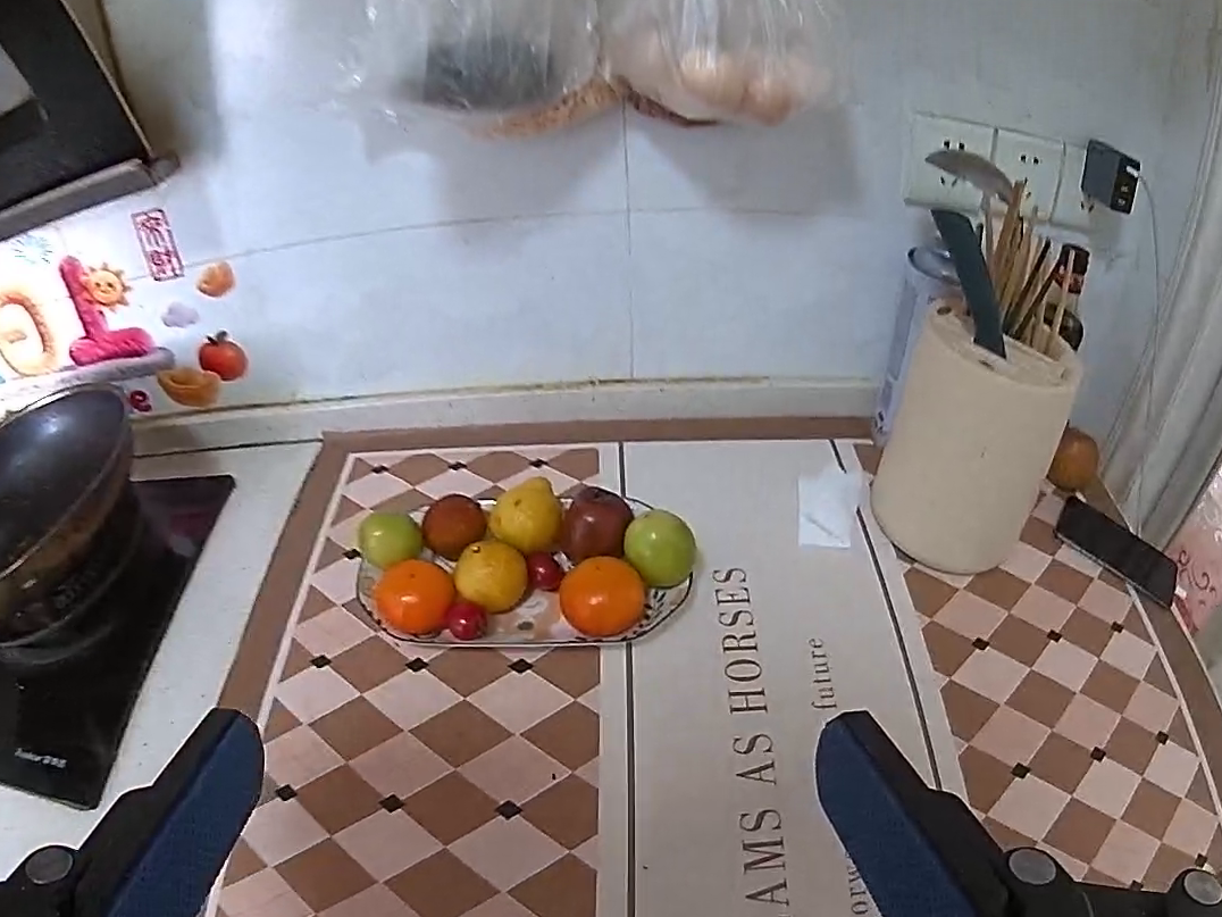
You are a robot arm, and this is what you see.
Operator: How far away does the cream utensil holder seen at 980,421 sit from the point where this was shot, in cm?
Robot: It's roughly 45.3 cm from the lens.
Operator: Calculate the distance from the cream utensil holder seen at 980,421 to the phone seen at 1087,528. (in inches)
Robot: Roughly 10.3 in in a straight line.
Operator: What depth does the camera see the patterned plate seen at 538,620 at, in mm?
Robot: Maybe 557 mm.
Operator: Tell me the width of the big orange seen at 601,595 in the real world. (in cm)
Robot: Somewhere near 6.4 cm.
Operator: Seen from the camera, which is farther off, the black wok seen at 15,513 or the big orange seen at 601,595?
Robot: It's the black wok.
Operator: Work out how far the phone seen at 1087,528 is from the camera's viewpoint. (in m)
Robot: Somewhere near 0.556 m.
